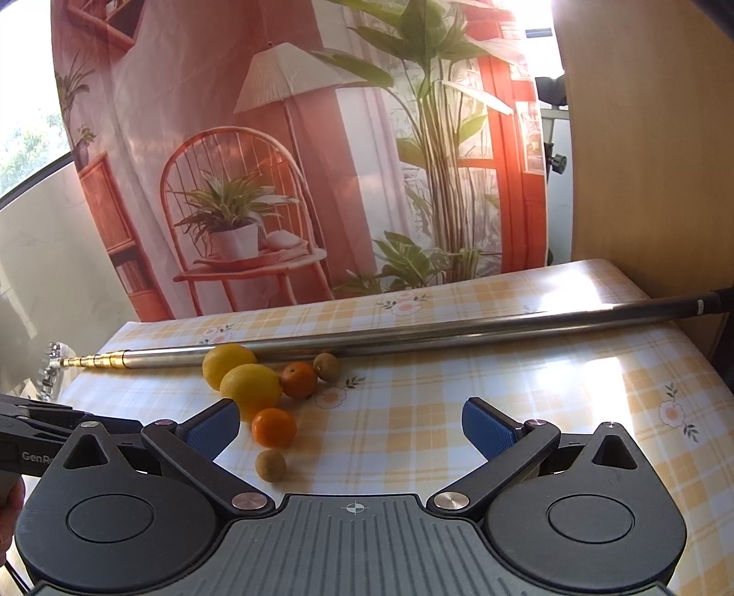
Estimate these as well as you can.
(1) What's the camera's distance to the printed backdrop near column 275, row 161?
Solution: 0.666 m.
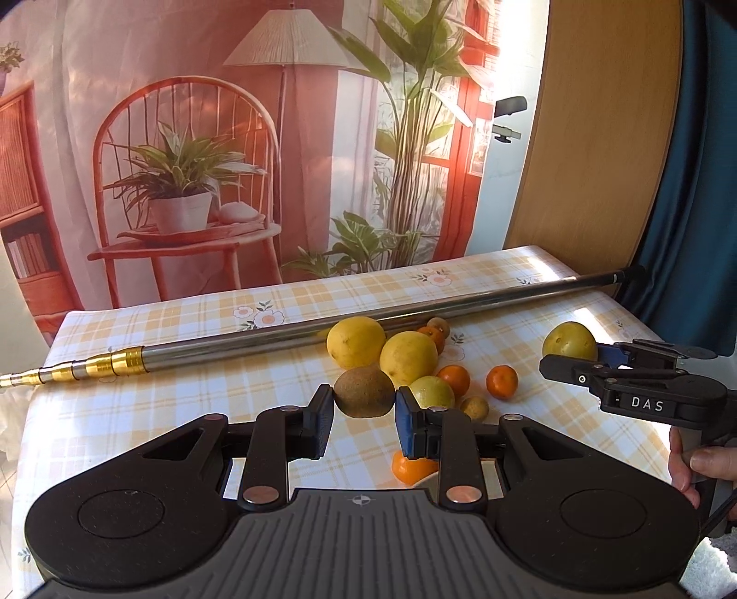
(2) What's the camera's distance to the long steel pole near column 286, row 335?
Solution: 0.371 m.
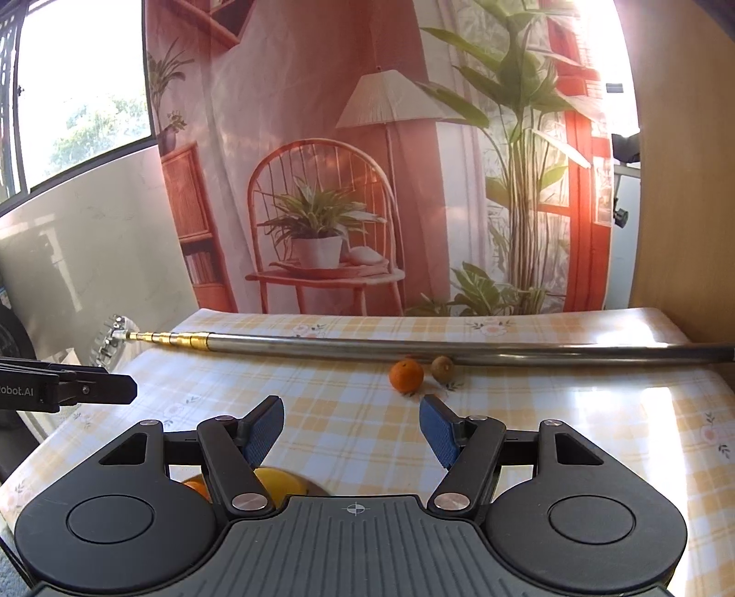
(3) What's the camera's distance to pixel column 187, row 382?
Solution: 0.452 m.
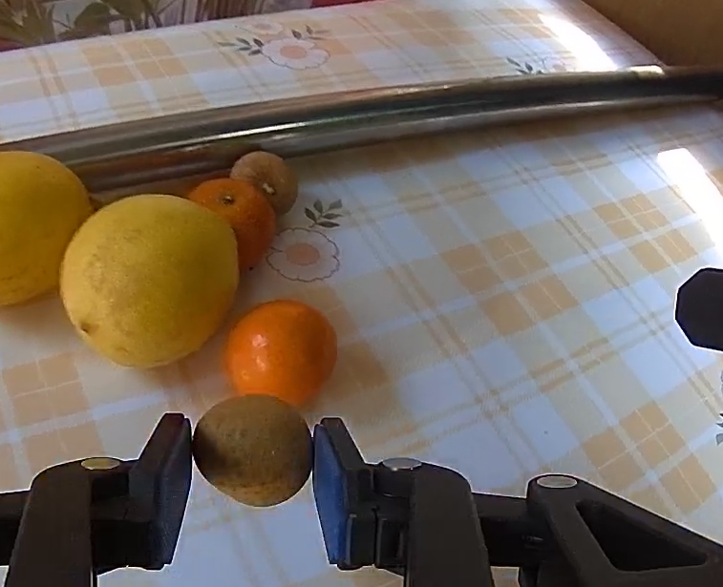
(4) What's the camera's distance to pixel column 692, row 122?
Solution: 0.468 m.
